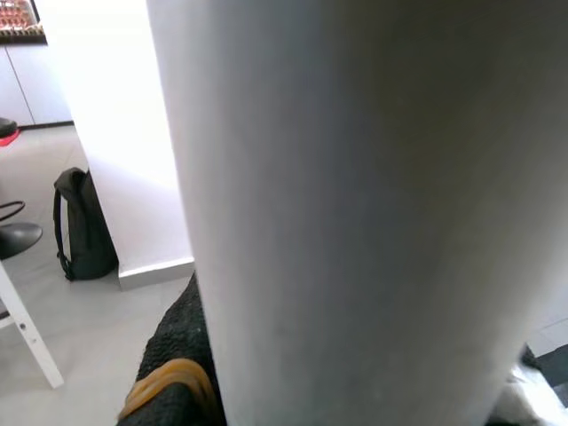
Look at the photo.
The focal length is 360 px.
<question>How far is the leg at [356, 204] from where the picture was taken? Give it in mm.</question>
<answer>44 mm</answer>
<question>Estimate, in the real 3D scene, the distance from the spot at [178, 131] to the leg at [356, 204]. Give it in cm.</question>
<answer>2.9 cm</answer>
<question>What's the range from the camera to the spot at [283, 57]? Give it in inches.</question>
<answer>1.6 in</answer>
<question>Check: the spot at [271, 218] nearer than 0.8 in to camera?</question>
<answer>No</answer>
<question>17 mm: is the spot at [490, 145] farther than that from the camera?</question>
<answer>Yes</answer>
